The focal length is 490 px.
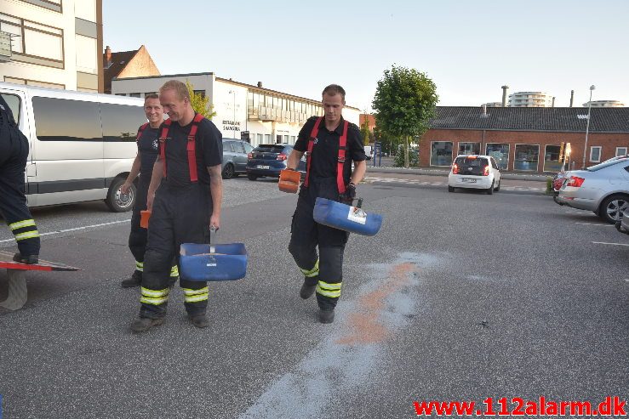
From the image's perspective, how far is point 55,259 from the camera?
5914 mm

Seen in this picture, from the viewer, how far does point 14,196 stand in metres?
4.29

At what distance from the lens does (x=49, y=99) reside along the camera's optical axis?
8.18 metres

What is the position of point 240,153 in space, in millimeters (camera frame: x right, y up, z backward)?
(-3014, 2286, -20016)

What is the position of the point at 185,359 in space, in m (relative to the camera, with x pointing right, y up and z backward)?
(-0.87, -1.02, -3.34)

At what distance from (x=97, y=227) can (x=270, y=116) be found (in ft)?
151

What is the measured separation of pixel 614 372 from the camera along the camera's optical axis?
326cm

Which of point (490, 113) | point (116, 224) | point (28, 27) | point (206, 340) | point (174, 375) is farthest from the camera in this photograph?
point (490, 113)

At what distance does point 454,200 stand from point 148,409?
45.5 feet

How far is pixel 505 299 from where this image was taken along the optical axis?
4.88m

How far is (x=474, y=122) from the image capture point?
46.2 metres

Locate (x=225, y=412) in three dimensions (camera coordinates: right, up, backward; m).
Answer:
(-0.49, -1.11, -2.70)

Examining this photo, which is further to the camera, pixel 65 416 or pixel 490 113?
pixel 490 113

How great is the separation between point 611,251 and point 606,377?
5.11 m

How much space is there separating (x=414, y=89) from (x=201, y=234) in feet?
127

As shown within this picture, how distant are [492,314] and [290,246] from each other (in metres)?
1.92

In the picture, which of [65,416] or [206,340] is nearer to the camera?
[65,416]

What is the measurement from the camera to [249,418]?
265 cm

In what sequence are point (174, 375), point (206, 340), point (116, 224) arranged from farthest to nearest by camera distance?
point (116, 224) → point (206, 340) → point (174, 375)

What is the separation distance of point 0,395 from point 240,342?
1520mm

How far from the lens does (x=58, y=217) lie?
29.6ft

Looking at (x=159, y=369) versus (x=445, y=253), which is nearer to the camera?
(x=159, y=369)

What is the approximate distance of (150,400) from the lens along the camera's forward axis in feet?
9.16
